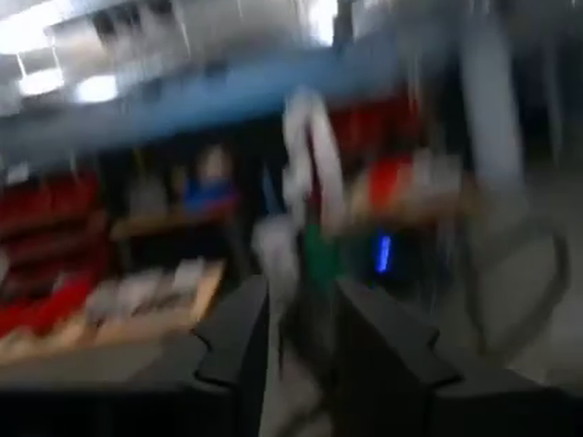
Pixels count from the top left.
**Along the viewing direction, how far away is pixel 186,17 in m? No need to be exact.**
4.0

**I'd like to know which is nearer the camera: pixel 396,267 or pixel 132,335.**
pixel 132,335

**Report the depth value at pixel 510,224. Measure in m. No need to be exact.**
4.9

**Estimate the camera's range to pixel 181,186. Measure in m. No need to be exact.**
4.5

**which one is more distant pixel 394,276 or pixel 97,239**
pixel 97,239

